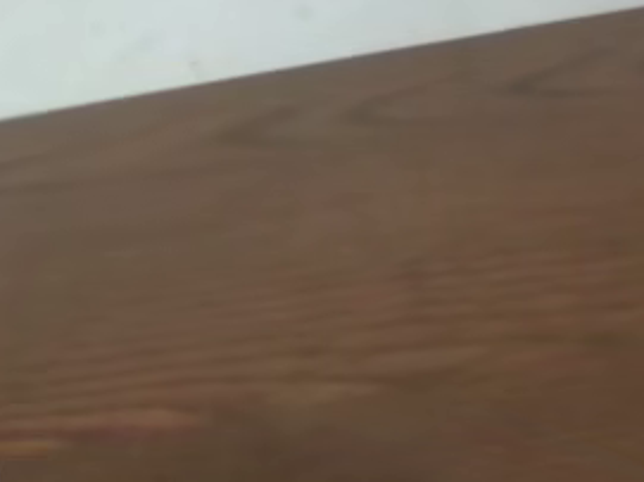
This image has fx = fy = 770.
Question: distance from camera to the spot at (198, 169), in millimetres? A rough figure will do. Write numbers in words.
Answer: five hundred millimetres

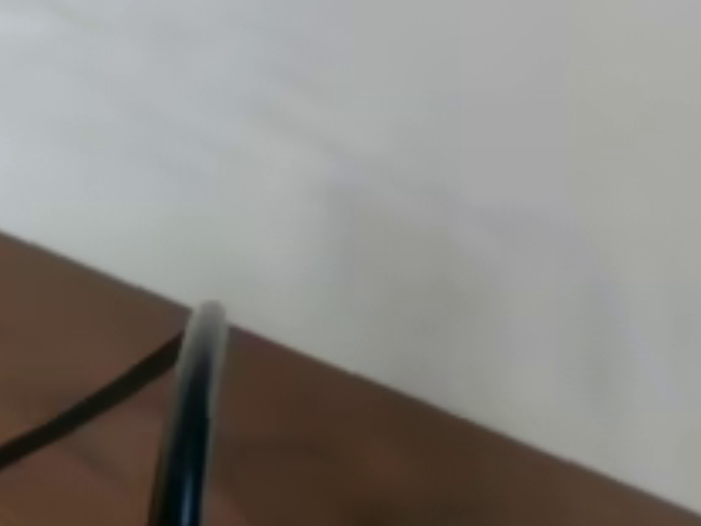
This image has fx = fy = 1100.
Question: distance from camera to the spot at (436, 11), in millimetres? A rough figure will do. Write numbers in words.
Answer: five hundred sixteen millimetres

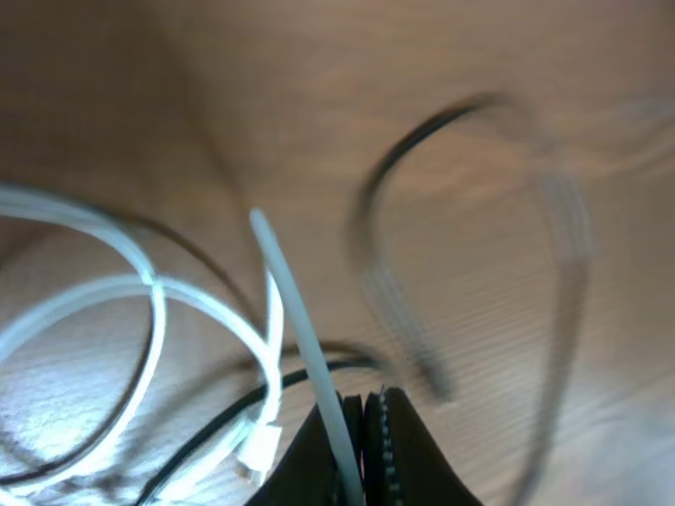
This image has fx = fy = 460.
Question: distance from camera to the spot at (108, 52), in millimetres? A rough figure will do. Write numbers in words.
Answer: one hundred forty millimetres

